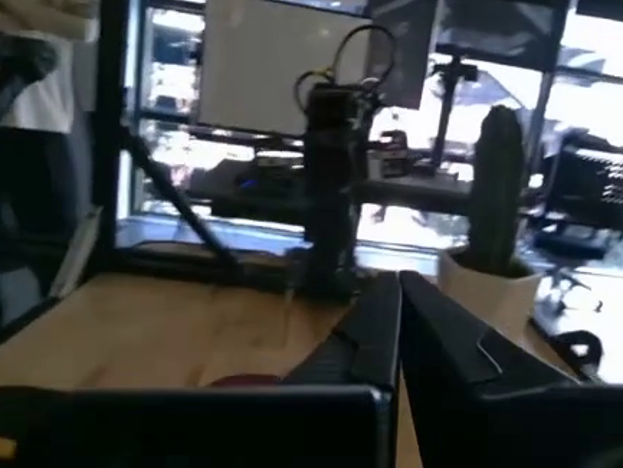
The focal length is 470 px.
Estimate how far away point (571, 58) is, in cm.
353.6
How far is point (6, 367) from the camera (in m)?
0.490
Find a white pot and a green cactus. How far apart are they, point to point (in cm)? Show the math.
White pot: at (498, 297), depth ≈ 60.0 cm
Green cactus: at (498, 163), depth ≈ 62.4 cm
Gap in the image plane ≈ 17.4 cm
Depth gap = 62.4 − 60.0 = 2.4 cm
Distance = √(gap in the image plane² + depth gap²) = √(17.4² + 2.4²) = 17.6 cm
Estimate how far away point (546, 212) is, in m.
2.725
